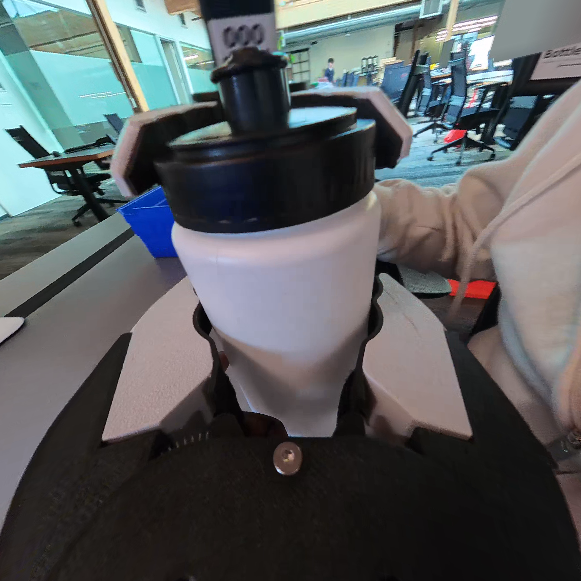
Compared with the black spout @ x=254, y=97, is pixel x=489, y=79 farther from the camera? Yes or no? Yes
how far away is the white bottle @ x=283, y=283 from the camera in this shot
I need it in centimeters. 6.5
Roughly how far is the black spout @ x=254, y=97 from the black lid @ x=267, y=188 in the actual scene? I need it in centimeters. 2.3
How much distance separates the camera from the grey table @ x=62, y=314? I need it in centimeters. 37.1
How far off is the black lid @ x=267, y=188 from whoever took this picture? I need it in centimeters. 5.5
Range to pixel x=362, y=371? I need it in centimeters. 7.2
hey which is further back, pixel x=204, y=336 or pixel x=565, y=367 pixel x=565, y=367
Say which is nearer to the lens: pixel x=556, y=307 or pixel x=103, y=23. pixel x=556, y=307
